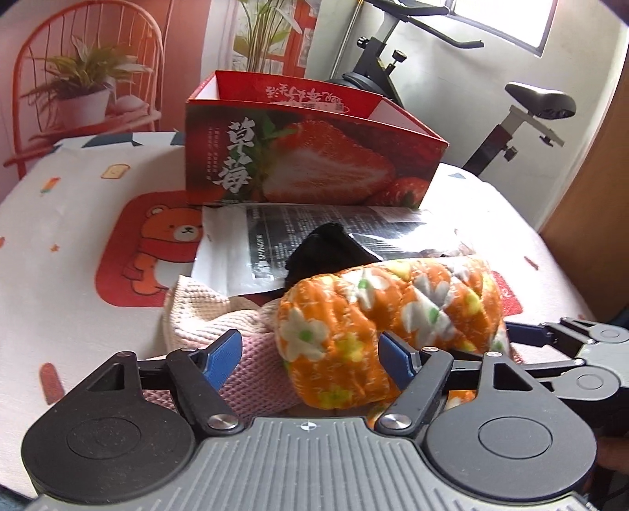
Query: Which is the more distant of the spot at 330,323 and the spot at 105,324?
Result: In this photo, of the spot at 330,323 and the spot at 105,324, the more distant one is the spot at 105,324.
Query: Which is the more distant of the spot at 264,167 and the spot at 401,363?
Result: In this photo, of the spot at 264,167 and the spot at 401,363, the more distant one is the spot at 264,167.
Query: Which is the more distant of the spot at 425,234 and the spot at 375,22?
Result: In this photo, of the spot at 425,234 and the spot at 375,22, the more distant one is the spot at 375,22.
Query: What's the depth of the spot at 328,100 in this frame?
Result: The camera is separated from the spot at 328,100 by 18.1 inches.
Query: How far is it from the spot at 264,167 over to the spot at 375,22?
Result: The real-world distance between the spot at 264,167 and the spot at 375,22 is approximately 53.4 inches.
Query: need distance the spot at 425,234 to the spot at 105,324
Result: A string stretched from the spot at 425,234 to the spot at 105,324 would measure 12.7 inches.
